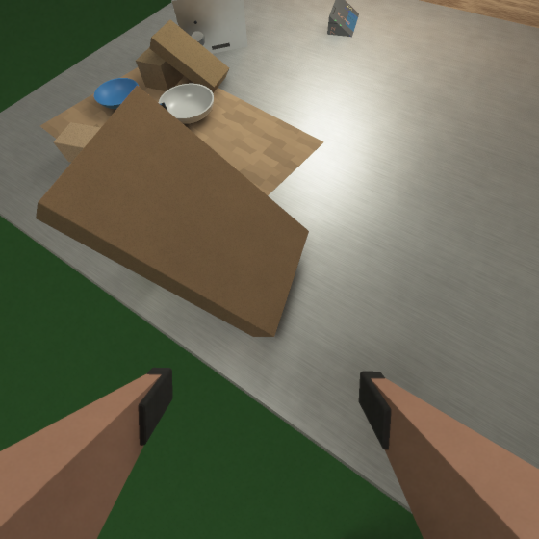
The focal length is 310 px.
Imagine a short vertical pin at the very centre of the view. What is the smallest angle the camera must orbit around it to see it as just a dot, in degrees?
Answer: 28 deg
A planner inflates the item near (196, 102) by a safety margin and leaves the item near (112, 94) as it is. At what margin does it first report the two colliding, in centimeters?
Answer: 5.5 cm
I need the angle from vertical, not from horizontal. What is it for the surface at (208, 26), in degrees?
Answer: 0 deg
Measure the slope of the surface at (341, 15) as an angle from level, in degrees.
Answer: 32 deg
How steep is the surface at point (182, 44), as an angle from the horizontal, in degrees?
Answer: 31 deg
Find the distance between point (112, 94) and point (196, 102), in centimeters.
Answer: 17.5 cm
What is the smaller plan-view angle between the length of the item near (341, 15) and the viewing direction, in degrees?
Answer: 21 deg
